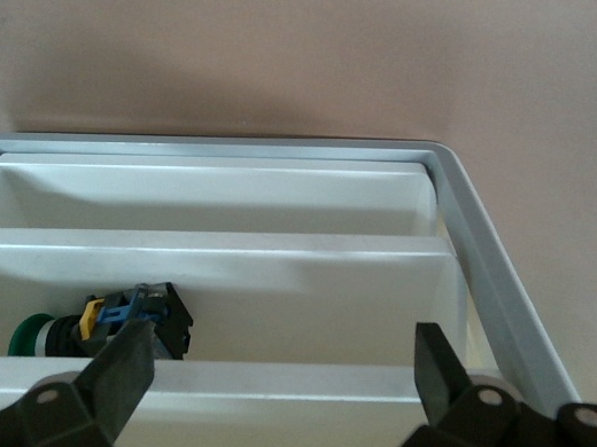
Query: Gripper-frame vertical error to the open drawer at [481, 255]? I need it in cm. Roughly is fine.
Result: up by 3
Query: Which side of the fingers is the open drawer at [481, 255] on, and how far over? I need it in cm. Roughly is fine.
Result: right by 8
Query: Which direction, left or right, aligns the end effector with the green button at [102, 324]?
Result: left
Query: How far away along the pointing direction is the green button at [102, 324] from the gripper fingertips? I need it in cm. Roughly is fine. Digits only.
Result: 4
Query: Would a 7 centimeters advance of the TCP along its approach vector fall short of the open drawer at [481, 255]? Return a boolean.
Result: False
